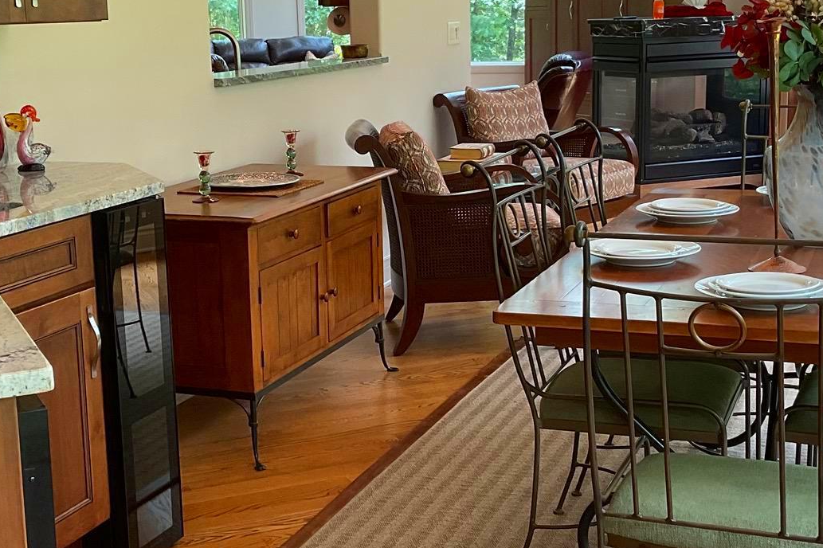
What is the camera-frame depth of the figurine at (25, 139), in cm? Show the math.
Edges: (23, 105), (42, 171)
Actual span across the line of sight ≈ 19.1 cm
Apparent span = √((42 − 23)² + (171 − 105)²) = 69 px
Focal length ≈ 1370 px
Distance = focal length × actual span ÷ apparent span = 1370 × 19.1 ÷ 69 = 379.2 cm
